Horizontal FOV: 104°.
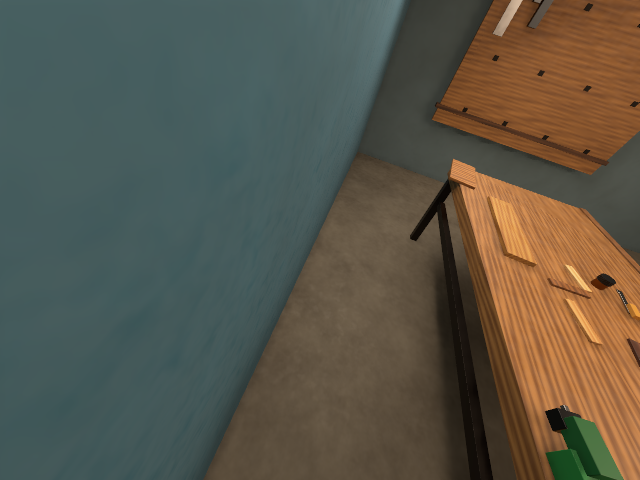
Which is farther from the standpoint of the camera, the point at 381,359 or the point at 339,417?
the point at 381,359

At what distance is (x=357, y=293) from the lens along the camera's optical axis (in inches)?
78.98

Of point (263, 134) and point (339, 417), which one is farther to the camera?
point (339, 417)

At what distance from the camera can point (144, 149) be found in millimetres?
188

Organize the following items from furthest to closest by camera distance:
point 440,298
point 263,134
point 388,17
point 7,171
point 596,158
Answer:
point 596,158, point 440,298, point 388,17, point 263,134, point 7,171

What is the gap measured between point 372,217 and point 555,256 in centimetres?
159.6

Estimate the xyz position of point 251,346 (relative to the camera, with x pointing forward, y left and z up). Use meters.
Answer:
(1.014, 0.278, -0.432)

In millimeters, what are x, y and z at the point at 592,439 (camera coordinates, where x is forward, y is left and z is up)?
(642, -699, -512)

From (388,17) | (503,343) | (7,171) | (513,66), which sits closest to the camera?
(7,171)

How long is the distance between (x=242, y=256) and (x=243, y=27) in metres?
0.356

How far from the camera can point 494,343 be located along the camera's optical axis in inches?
39.18

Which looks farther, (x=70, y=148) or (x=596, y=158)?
(x=596, y=158)

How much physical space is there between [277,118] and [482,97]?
12.075ft

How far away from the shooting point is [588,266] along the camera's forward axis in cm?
148.7

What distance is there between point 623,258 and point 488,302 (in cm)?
139.8

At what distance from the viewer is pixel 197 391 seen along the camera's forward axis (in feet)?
1.769

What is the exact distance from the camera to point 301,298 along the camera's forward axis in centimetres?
185.2

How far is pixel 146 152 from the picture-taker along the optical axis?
0.191 metres

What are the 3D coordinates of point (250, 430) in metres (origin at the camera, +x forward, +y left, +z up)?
(1.245, 0.346, -0.948)

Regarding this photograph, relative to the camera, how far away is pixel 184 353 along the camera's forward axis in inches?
15.70

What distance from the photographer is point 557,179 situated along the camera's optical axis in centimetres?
349.6

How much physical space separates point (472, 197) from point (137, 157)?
2.041m

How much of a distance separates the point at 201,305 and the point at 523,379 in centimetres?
105.6
